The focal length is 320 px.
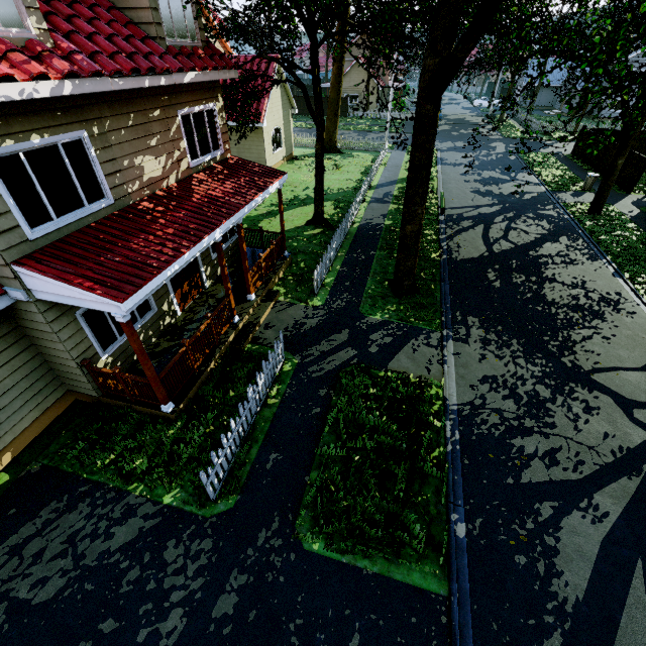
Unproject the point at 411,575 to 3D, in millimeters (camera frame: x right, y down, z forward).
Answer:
(1502, 4299, 5492)

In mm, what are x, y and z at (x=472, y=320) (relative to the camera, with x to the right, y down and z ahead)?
(5043, -85, 10867)

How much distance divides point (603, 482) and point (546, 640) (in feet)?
11.1

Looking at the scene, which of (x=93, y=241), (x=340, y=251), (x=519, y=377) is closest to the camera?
(x=93, y=241)

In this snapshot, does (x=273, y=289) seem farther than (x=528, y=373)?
Yes

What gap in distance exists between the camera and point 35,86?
16.2 feet

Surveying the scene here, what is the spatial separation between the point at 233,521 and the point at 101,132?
26.7ft

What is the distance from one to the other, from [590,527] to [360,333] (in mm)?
6617

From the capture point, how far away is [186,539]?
577cm

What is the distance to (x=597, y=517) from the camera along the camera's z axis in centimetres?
622

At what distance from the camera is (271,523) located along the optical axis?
236 inches

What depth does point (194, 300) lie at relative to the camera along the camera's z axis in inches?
419

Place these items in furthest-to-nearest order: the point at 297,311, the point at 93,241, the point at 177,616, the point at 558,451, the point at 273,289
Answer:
the point at 273,289 → the point at 297,311 → the point at 558,451 → the point at 93,241 → the point at 177,616

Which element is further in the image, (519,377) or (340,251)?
(340,251)

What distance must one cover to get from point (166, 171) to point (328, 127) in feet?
76.6

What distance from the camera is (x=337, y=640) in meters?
4.83

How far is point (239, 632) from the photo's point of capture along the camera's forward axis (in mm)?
4867

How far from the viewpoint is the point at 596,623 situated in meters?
5.05

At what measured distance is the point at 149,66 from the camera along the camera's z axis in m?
6.84

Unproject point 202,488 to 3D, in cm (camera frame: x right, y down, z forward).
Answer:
(-241, 330, 646)

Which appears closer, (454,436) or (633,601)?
(633,601)

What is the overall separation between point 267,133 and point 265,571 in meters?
24.3

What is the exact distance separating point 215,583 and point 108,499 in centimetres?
268
